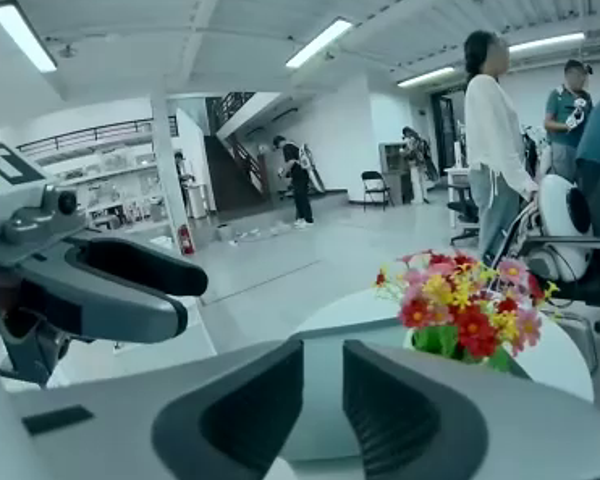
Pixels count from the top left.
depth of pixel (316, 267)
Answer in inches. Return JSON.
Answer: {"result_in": 97.8}
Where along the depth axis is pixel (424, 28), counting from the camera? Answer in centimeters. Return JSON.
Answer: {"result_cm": 254.9}
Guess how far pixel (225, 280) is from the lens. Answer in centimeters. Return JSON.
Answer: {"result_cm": 252.3}
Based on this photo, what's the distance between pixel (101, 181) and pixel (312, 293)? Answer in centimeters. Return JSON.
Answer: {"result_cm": 323.5}
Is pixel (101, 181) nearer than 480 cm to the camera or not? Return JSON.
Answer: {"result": true}
